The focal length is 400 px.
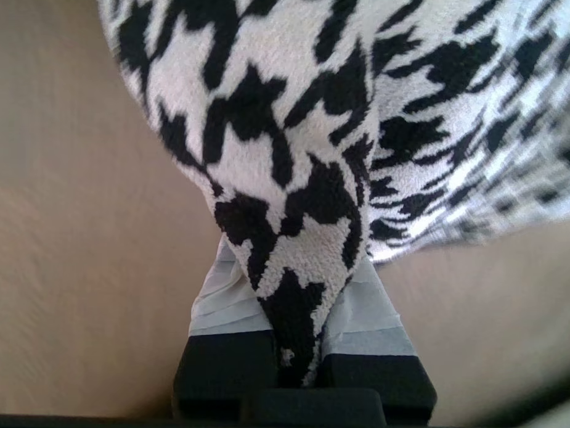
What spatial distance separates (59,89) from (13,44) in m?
0.042

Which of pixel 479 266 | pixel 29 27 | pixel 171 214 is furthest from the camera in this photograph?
pixel 479 266

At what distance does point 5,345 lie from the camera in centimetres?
36.9

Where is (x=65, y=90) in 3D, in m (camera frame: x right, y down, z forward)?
(-0.175, -0.099, 0.305)

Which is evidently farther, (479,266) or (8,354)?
(479,266)

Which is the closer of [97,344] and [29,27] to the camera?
[29,27]

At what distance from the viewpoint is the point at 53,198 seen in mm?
334

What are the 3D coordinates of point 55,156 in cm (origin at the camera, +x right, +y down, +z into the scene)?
(-19.3, -4.9, 32.1)

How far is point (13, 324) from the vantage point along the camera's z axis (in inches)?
14.33

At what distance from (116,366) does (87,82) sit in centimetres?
32.2

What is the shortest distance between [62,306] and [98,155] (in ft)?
0.536

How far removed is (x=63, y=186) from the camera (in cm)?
33.4

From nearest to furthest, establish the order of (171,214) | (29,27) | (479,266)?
(29,27) → (171,214) → (479,266)

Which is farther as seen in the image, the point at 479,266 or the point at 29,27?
the point at 479,266

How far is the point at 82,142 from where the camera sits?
0.329 meters

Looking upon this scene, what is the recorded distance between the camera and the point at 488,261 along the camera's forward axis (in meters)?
0.814

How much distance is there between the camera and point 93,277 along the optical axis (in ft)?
1.276

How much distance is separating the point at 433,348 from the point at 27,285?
32.28 inches

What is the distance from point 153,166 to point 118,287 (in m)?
0.138

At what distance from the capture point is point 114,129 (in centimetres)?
33.9

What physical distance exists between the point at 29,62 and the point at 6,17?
32mm

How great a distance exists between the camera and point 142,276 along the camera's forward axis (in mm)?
420

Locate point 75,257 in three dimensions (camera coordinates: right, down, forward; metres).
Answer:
(-0.201, 0.042, 0.368)
